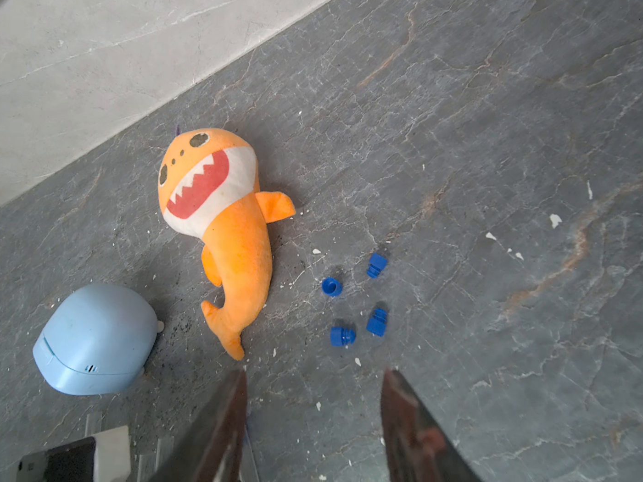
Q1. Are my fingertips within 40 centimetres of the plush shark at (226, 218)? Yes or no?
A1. Yes.

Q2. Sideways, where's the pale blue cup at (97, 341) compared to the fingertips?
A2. Left 21 centimetres.

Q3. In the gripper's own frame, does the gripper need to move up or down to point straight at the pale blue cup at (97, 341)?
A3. Down.

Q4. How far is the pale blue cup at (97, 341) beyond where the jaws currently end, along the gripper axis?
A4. ~15 centimetres.

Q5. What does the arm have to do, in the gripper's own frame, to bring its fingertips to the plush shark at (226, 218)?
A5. Left 9 centimetres, down 5 centimetres and forward 20 centimetres.

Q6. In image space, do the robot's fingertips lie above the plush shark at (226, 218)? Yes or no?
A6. No.

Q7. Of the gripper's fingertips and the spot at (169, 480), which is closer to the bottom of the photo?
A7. The spot at (169, 480).

